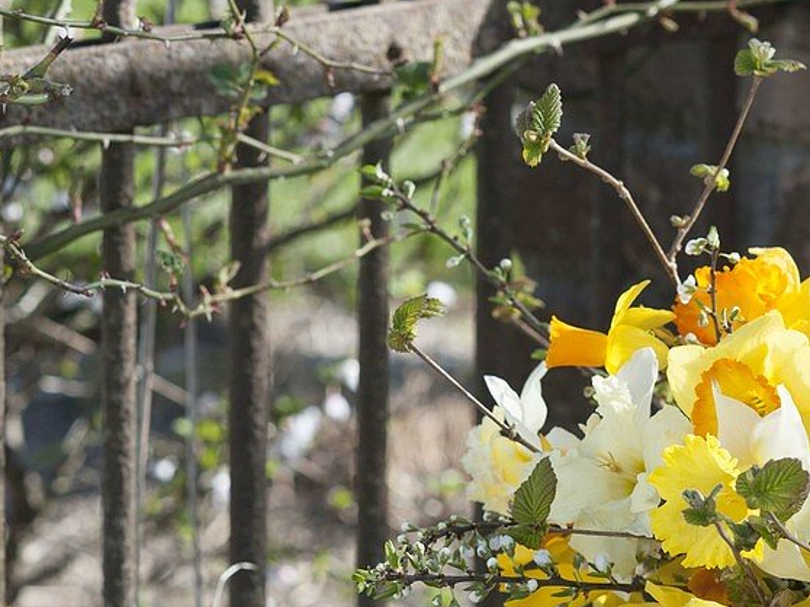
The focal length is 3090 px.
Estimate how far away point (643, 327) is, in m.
1.347
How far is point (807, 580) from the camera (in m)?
1.271
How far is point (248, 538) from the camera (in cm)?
156.2
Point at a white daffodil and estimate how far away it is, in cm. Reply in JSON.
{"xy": [614, 463], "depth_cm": 130.7}
